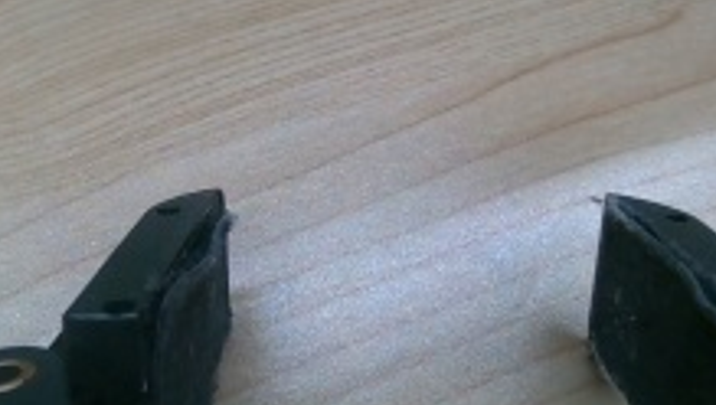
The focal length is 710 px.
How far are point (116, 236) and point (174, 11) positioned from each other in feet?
0.17

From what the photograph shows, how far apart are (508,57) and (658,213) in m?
0.06

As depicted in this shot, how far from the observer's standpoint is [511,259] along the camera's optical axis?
11.6 centimetres

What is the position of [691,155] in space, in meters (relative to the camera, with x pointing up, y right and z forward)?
(0.009, 0.060, 0.128)

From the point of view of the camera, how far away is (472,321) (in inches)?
4.33

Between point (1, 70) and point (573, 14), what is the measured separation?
0.11m

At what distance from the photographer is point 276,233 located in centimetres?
11.6

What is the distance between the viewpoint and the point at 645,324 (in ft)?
0.27

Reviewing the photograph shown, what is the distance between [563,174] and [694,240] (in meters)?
0.04

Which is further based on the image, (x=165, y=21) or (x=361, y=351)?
(x=165, y=21)

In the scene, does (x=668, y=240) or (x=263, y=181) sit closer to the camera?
(x=668, y=240)

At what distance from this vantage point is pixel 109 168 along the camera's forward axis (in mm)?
121

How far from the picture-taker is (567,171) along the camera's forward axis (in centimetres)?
12.6

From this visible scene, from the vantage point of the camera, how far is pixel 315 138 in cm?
12.7

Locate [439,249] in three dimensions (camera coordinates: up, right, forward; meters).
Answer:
(-0.008, 0.013, 0.116)

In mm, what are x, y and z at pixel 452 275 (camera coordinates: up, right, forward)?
(-12, 15, 114)

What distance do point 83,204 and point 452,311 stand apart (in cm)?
6.3

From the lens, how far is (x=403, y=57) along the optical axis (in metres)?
0.14

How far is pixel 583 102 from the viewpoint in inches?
5.26

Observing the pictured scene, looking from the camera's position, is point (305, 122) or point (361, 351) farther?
point (305, 122)

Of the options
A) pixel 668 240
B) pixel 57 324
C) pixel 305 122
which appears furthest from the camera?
pixel 305 122

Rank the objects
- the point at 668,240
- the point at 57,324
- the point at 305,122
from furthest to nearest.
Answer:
the point at 305,122, the point at 57,324, the point at 668,240
